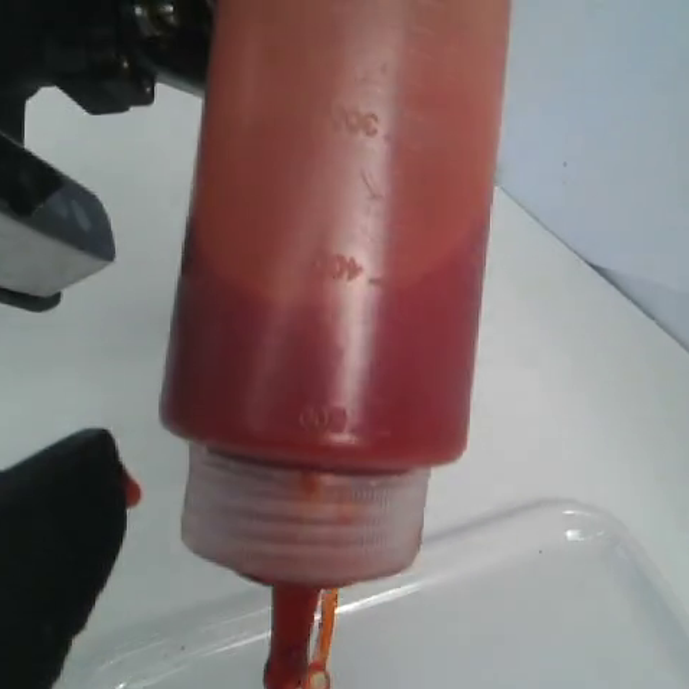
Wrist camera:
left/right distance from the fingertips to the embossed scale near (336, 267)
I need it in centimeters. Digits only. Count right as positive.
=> -1.2
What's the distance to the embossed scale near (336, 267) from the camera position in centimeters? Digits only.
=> 11.3
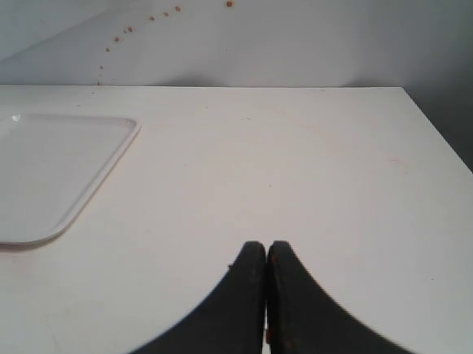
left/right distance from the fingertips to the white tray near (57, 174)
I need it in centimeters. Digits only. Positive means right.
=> -23.5
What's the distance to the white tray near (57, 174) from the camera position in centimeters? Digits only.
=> 47.3
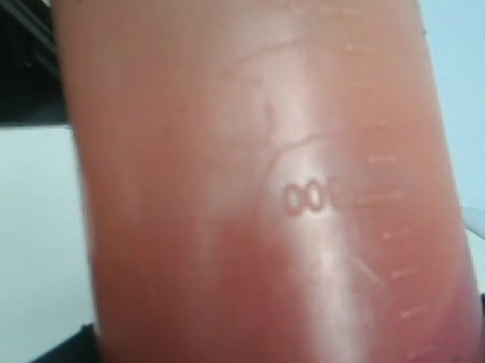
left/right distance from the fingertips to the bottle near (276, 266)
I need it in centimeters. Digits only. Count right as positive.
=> -0.7
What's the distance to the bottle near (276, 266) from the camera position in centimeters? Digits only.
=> 7.6
